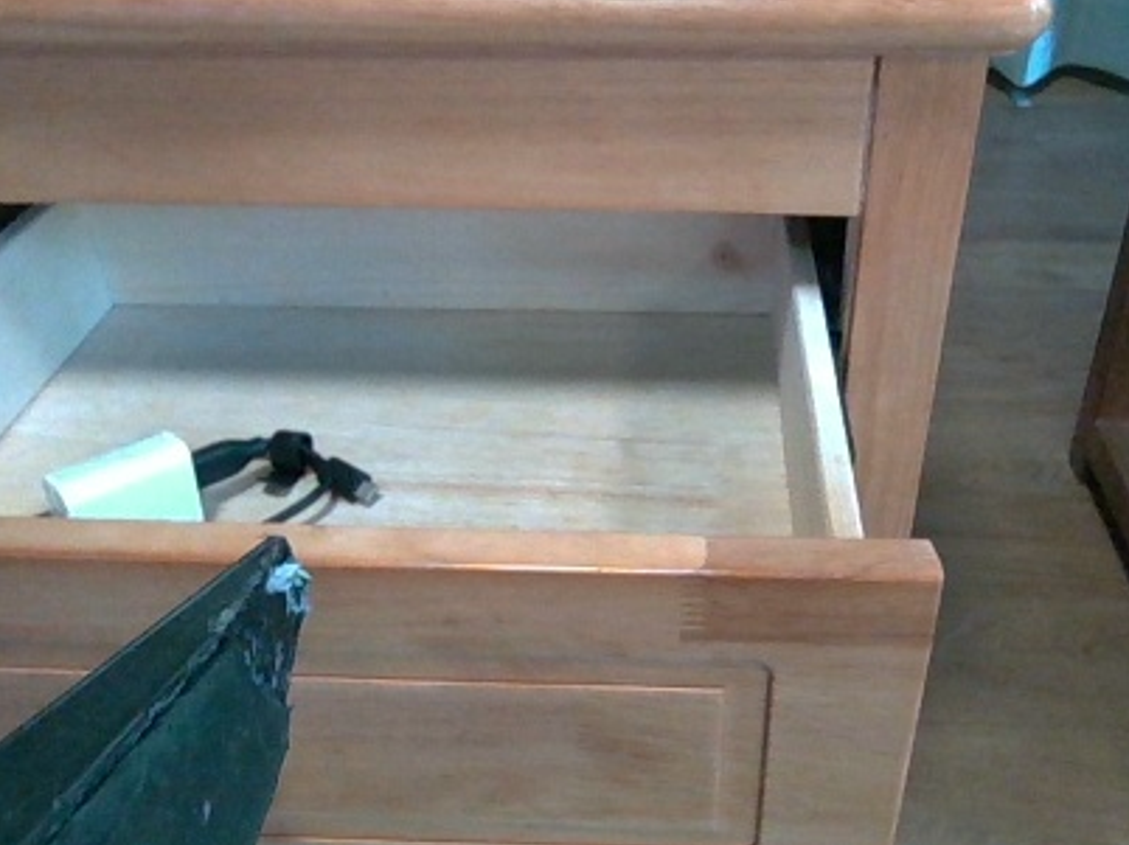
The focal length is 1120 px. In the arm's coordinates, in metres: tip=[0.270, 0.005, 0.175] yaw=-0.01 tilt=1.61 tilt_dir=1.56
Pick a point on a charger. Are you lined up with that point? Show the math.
Charger: pixel (130, 481)
Spot straight below the gripper: below the picture
Offset right in the picture ≈ -0.195 m
Offset up in the picture ≈ 0.242 m
Picture right, in the arm's axes = (cos(yaw), sin(yaw)) = (cos(-0.01), sin(-0.01)) = (1.000, -0.010)
Picture up, in the arm's axes = (-sin(yaw), cos(yaw)) = (0.010, 1.000)
Move = offset right * picture right + offset up * picture up = -0.195 * (1.000, -0.010) + 0.242 * (0.010, 1.000) = (-0.193, 0.244) m
Goal = tip + move = (0.270, 0.005) + (-0.193, 0.244) = (0.077, 0.249) m
Length of the move = sqrt((-0.193)^2 + 0.244^2) = 0.311 m
Lined up (within 0.02 m)? 0.311 >= 0.02, so no
